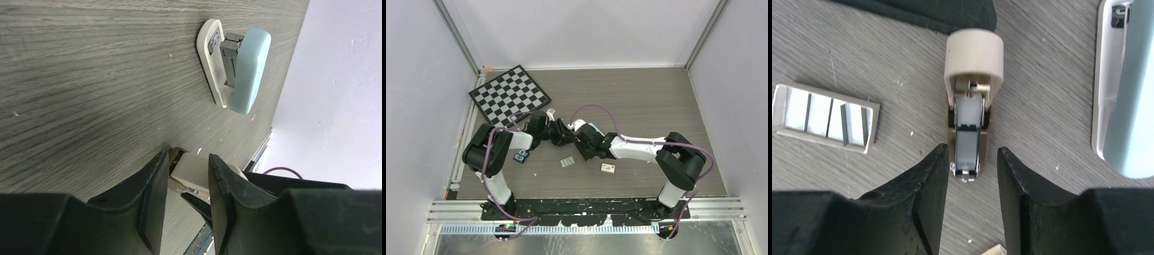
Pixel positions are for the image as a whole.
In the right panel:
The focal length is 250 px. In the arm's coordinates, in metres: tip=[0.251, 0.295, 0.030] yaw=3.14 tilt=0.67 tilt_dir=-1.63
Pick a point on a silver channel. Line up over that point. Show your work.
Silver channel: at (968, 139)
Where the gripper would land: (972, 151)
Error right in the picture ≈ -0.002 m
Error up in the picture ≈ 0.010 m
Picture right, in the arm's axes = (cos(yaw), sin(yaw)) = (cos(3.14), sin(3.14)) = (-1.000, 0.002)
Picture up, in the arm's axes = (-sin(yaw), cos(yaw)) = (-0.002, -1.000)
Move = error right × picture right + error up × picture up = -0.002 × (-1.000, 0.002) + 0.010 × (-0.002, -1.000) = (0.002, -0.010) m
Target = tip + move = (0.251, 0.295) + (0.002, -0.010) = (0.253, 0.285) m
Length of the move = √(0.002² + (-0.010)²) = 0.010 m
Lined up already (within 0.02 m)? 0.010 < 0.02, so yes
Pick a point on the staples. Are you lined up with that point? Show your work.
Staples: at (825, 117)
Where the gripper would land: (972, 151)
Error right in the picture ≈ -0.091 m
Error up in the picture ≈ 0.020 m
Picture right, in the arm's axes = (cos(yaw), sin(yaw)) = (cos(3.14), sin(3.14)) = (-1.000, 0.002)
Picture up, in the arm's axes = (-sin(yaw), cos(yaw)) = (-0.002, -1.000)
Move = error right × picture right + error up × picture up = -0.091 × (-1.000, 0.002) + 0.020 × (-0.002, -1.000) = (0.091, -0.020) m
Target = tip + move = (0.251, 0.295) + (0.091, -0.020) = (0.342, 0.275) m
Length of the move = √(0.091² + (-0.020)²) = 0.093 m
Lined up (within 0.02 m)? 0.093 ≥ 0.02, so no
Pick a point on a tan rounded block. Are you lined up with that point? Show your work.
Tan rounded block: at (974, 58)
Where the gripper would land: (972, 151)
Error right in the picture ≈ 0.000 m
Error up in the picture ≈ 0.053 m
Picture right, in the arm's axes = (cos(yaw), sin(yaw)) = (cos(3.14), sin(3.14)) = (-1.000, 0.002)
Picture up, in the arm's axes = (-sin(yaw), cos(yaw)) = (-0.002, -1.000)
Move = error right × picture right + error up × picture up = 0.000 × (-1.000, 0.002) + 0.053 × (-0.002, -1.000) = (0.000, -0.053) m
Target = tip + move = (0.251, 0.295) + (0.000, -0.053) = (0.251, 0.242) m
Length of the move = √(0.000² + (-0.053)²) = 0.053 m
Lined up (within 0.02 m)? 0.053 ≥ 0.02, so no
